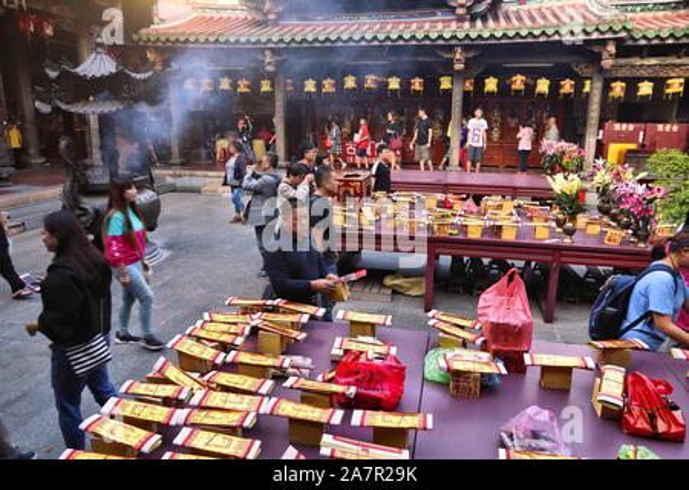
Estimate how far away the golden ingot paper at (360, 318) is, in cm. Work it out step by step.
Endpoints: (336, 314), (391, 320)
Actual span ≈ 34.2 cm
Apparent span = sqrt((391 - 336)^2 + (320 - 314)^2) = 55 px
Focal length ≈ 510 px
Depth = focal length * actual span / apparent span = 510 * 34.2 / 55 = 317.1 cm
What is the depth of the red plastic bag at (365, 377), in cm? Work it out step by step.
Endpoints: (333, 381), (405, 381)
Actual span ≈ 33.7 cm
Apparent span = 405 - 333 = 72 px
Depth = focal length * actual span / apparent span = 510 * 33.7 / 72 = 238.7 cm
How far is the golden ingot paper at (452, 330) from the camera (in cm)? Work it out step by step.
Endpoints: (427, 321), (483, 342)
Actual span ≈ 35.0 cm
Apparent span = sqrt((483 - 427)^2 + (342 - 321)^2) = 60 px
Depth = focal length * actual span / apparent span = 510 * 35.0 / 60 = 297.5 cm
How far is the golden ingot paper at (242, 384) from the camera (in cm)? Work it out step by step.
Endpoints: (202, 377), (273, 387)
Actual span ≈ 34.3 cm
Apparent span = sqrt((273 - 202)^2 + (387 - 377)^2) = 72 px
Depth = focal length * actual span / apparent span = 510 * 34.3 / 72 = 243.0 cm
